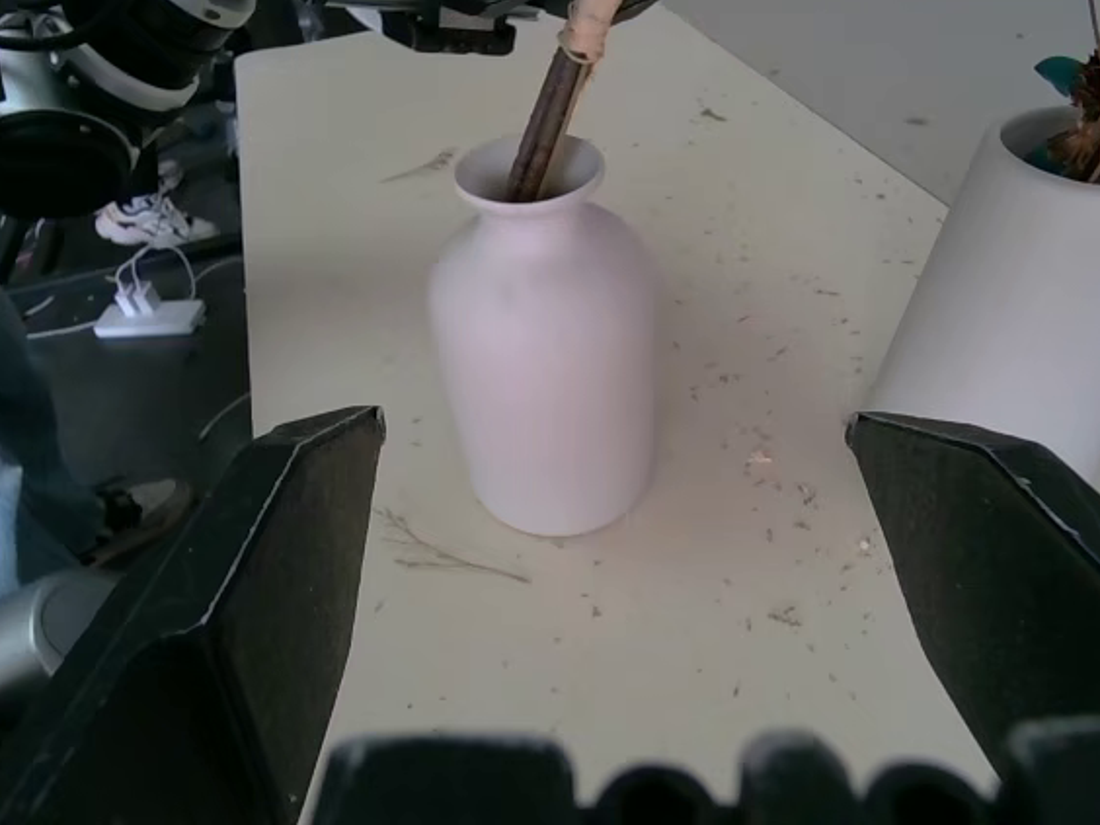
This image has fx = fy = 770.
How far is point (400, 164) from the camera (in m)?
0.530
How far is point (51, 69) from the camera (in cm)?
30.7
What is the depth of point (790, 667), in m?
0.258
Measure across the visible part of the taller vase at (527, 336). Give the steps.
True size ≈ 7.2 cm
Opposite edges: (435, 336), (654, 336)
Size in the image = 654 - 435 = 219 px
